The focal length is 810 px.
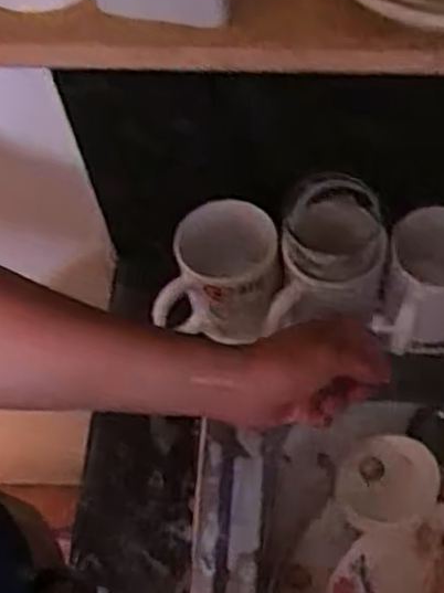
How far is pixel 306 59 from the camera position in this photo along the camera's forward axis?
0.383 m

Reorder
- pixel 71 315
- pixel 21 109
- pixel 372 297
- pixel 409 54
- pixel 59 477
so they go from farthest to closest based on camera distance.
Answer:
pixel 59 477 > pixel 372 297 > pixel 21 109 > pixel 71 315 > pixel 409 54

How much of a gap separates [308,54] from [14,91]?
11.00 inches

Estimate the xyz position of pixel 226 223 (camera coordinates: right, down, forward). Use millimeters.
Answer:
(4, -58, 647)

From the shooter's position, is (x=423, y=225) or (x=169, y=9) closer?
(x=169, y=9)

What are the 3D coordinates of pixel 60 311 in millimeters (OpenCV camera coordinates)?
(-105, 10, 534)

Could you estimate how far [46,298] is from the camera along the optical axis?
533 mm

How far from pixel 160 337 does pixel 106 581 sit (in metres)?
0.198

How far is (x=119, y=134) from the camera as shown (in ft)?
2.004

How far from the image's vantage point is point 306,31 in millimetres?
386

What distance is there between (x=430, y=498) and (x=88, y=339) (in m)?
0.327

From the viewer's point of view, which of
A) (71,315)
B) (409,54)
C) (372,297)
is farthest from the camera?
(372,297)

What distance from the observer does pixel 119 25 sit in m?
0.395

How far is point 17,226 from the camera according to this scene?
2.334ft

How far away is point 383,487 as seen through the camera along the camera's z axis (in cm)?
68.1

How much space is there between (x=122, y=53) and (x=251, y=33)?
63 mm

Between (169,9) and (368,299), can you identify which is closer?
(169,9)

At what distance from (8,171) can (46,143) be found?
7.6 centimetres

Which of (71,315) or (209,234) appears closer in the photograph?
(71,315)

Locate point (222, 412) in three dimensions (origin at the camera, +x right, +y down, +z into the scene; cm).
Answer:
(0.0, 8.1, 56.1)

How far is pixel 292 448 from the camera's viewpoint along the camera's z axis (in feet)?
2.471

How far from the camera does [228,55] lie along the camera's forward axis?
1.269ft

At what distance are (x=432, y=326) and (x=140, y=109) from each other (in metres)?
0.285
